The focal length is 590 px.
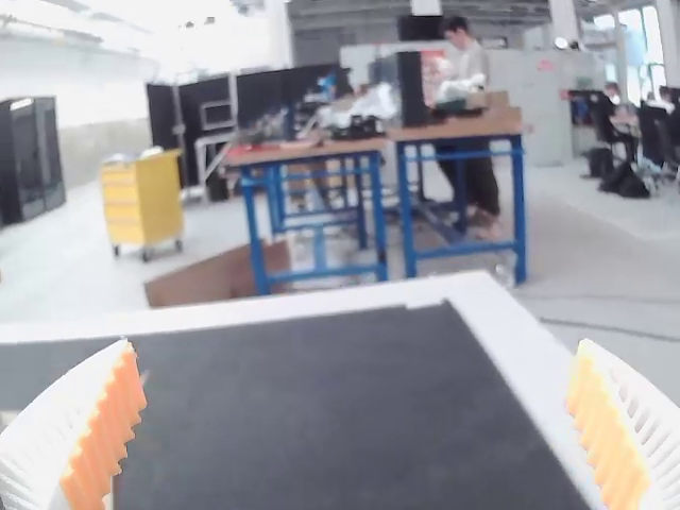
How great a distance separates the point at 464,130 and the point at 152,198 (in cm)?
270.7

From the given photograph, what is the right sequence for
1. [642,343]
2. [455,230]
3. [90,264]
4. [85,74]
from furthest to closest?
[85,74]
[90,264]
[455,230]
[642,343]

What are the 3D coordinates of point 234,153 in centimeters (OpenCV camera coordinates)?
(-57.6, -58.0, 288.8)

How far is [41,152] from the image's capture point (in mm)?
6282

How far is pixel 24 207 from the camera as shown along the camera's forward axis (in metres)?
6.12

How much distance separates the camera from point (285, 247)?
134.21 inches

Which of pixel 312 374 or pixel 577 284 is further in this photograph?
pixel 577 284

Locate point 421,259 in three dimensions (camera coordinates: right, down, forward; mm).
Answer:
(415, -45, 3318)

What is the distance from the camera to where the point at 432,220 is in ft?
13.50

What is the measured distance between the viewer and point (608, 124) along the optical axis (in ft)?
24.55

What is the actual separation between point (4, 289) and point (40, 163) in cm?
278.6

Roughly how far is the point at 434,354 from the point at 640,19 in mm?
8570

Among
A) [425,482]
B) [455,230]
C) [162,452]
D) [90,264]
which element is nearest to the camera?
[425,482]

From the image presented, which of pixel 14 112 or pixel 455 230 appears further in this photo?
pixel 14 112

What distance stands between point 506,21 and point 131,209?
6.32m

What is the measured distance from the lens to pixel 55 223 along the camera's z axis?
21.005ft

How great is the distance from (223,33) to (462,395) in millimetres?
7950

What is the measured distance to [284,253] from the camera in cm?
339.6

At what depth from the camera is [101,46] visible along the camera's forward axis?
7.00 m

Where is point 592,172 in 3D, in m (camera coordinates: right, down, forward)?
(3.197, -1.245, 6.979)

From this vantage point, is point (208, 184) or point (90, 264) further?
point (208, 184)

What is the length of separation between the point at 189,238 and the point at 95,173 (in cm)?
280.0

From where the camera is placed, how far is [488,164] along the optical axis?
431.5cm
